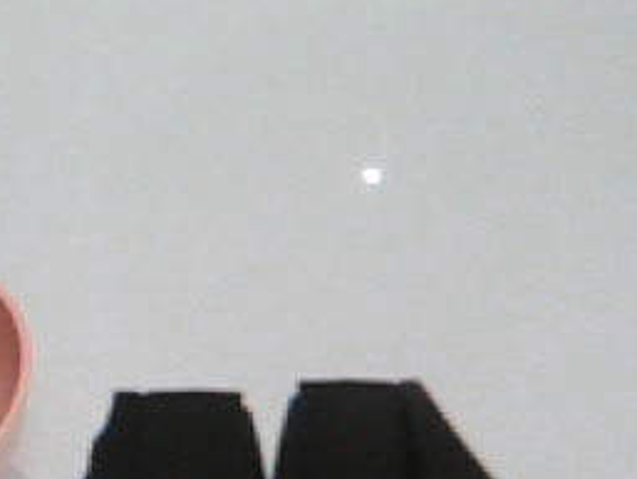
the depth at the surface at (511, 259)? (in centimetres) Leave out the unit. 50.6
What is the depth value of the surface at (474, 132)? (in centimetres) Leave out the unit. 57.9
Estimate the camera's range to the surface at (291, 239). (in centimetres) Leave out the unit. 51.1
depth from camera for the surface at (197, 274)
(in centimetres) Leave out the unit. 49.0
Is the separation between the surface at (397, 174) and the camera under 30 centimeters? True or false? False.
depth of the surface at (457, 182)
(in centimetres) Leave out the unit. 54.6
